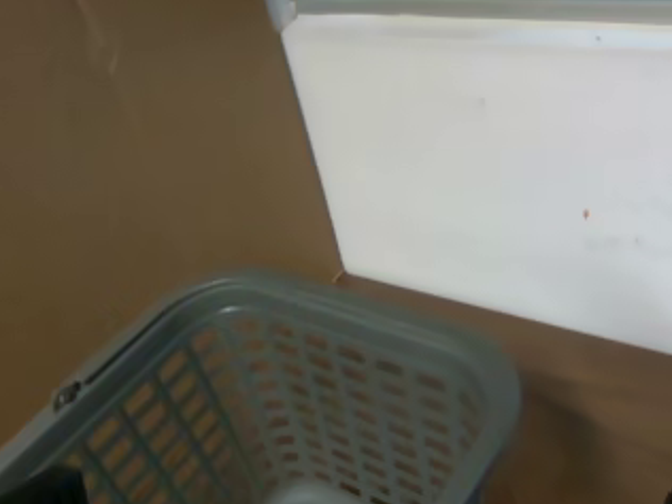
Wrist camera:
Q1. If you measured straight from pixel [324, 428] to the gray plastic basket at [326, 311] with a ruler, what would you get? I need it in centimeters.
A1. 14.7 centimeters.

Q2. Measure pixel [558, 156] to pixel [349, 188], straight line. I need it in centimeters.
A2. 29.0 centimeters.

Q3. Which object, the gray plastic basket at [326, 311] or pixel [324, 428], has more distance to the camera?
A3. Pixel [324, 428].

